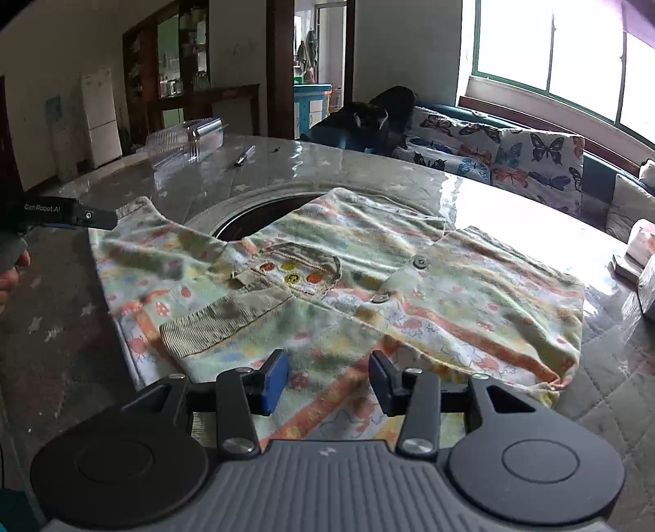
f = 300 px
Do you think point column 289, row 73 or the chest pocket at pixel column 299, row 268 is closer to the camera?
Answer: I'd say the chest pocket at pixel column 299, row 268.
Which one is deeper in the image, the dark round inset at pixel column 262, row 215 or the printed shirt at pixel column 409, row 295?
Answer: The dark round inset sits farther back.
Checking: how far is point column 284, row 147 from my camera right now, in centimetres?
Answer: Close to 60.2 centimetres.
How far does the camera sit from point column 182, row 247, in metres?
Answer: Its depth is about 0.289 metres.
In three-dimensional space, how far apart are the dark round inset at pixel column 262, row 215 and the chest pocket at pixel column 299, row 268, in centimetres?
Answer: 12.4 centimetres or so.
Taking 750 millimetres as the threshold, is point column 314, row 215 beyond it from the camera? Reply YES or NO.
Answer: NO
